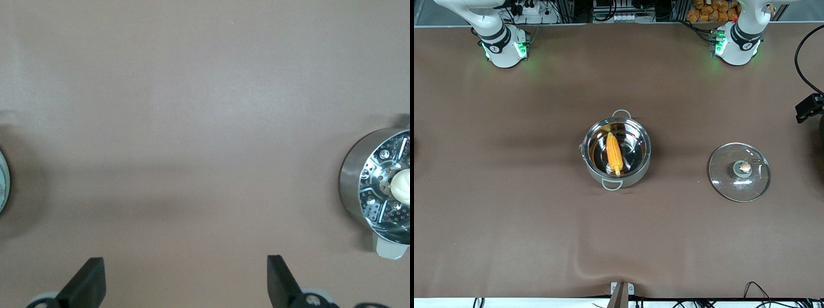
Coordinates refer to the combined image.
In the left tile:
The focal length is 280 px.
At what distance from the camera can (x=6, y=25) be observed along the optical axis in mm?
578

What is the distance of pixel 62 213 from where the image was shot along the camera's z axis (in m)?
0.62

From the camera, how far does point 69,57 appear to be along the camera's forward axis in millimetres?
584

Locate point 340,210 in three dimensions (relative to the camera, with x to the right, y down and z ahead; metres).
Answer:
(0.304, 0.127, 0.614)

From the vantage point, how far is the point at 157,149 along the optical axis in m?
0.60

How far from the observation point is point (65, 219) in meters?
0.62

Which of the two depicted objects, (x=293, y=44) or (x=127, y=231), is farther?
(x=127, y=231)

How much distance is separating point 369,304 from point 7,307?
806mm

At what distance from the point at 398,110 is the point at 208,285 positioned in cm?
57.2

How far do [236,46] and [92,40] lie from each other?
30.1 cm

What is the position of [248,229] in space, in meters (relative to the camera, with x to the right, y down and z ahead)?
(0.099, 0.170, 0.618)

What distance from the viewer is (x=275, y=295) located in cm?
13.5

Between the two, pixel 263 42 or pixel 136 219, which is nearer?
pixel 263 42

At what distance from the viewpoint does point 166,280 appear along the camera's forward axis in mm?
630

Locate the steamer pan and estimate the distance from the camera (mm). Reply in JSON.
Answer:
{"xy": [392, 193], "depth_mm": 594}

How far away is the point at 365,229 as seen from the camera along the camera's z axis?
2.031 ft

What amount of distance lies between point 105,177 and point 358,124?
1.849 feet
